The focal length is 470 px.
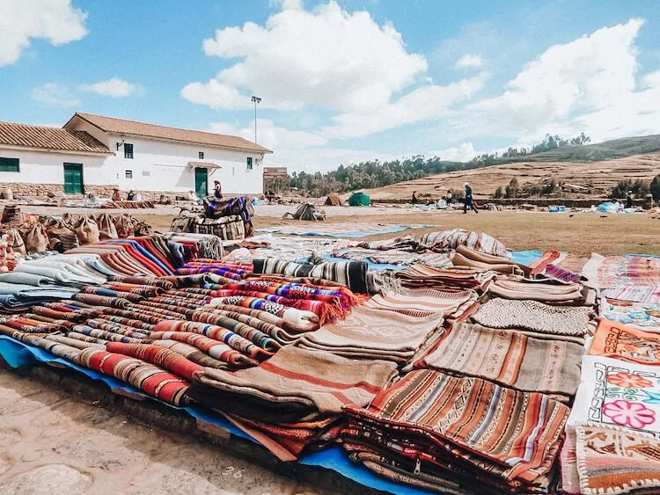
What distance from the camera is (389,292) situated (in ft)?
13.3

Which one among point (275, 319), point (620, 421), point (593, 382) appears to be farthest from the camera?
point (275, 319)

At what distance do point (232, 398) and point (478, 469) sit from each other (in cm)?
110

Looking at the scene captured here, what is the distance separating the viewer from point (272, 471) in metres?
1.99

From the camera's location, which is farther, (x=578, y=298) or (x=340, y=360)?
(x=578, y=298)

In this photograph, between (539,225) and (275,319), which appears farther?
(539,225)

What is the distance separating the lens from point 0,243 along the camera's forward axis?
5.67m

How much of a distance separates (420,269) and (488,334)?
5.83 feet

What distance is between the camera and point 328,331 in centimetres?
303

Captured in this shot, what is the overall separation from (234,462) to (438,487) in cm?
90

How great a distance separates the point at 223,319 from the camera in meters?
3.02

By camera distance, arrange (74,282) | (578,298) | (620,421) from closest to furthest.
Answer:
(620,421), (578,298), (74,282)

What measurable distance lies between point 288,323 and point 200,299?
1035 millimetres

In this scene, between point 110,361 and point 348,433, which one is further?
point 110,361

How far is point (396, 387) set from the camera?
7.41 ft

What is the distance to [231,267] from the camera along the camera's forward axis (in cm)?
465

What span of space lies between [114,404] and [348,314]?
1593mm

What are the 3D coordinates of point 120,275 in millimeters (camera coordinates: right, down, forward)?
(-2144, 288, 4758)

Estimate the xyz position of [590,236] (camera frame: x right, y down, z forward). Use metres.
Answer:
(5.56, -0.24, 9.96)

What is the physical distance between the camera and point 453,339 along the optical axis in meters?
2.93

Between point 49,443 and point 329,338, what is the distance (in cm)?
153

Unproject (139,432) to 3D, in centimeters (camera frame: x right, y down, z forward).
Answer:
(-95, 92, 231)

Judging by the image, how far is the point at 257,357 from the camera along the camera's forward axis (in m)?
2.62
